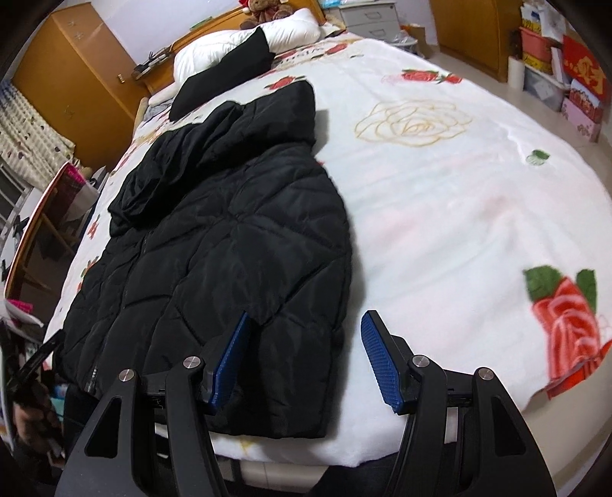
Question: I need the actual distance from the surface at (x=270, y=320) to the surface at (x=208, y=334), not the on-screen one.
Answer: 0.041 meters

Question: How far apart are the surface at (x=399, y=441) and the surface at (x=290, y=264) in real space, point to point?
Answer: 0.115 meters

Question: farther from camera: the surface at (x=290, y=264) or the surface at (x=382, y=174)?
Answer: the surface at (x=382, y=174)

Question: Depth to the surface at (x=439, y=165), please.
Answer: 0.195 meters

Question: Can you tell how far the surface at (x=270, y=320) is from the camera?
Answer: 0.119 meters

